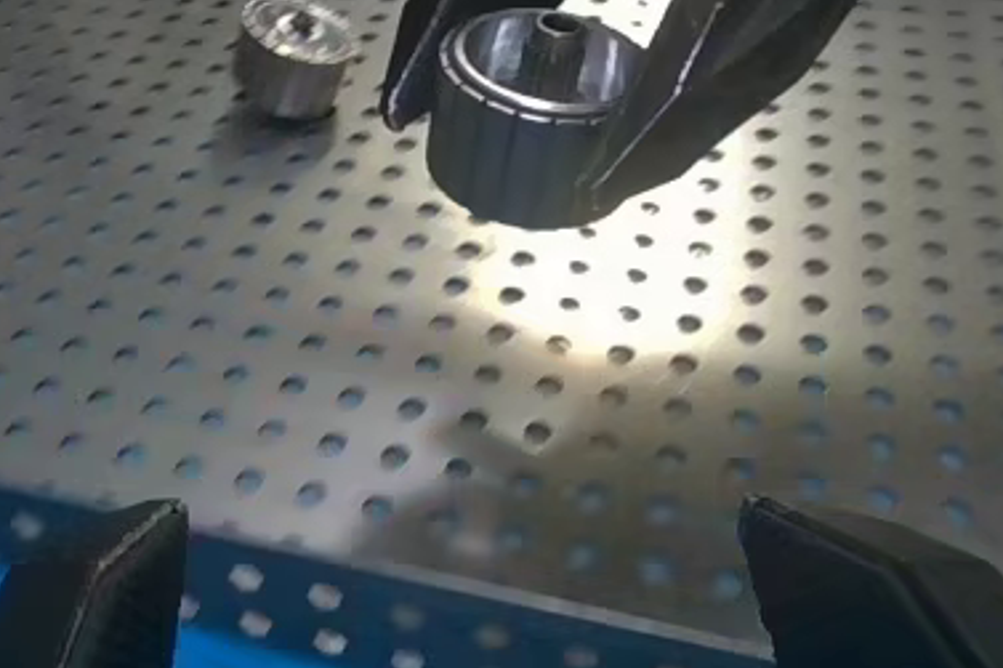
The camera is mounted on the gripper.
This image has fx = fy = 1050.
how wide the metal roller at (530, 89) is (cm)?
roughly 2.7 cm

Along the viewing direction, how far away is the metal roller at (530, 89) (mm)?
roughly 169 mm

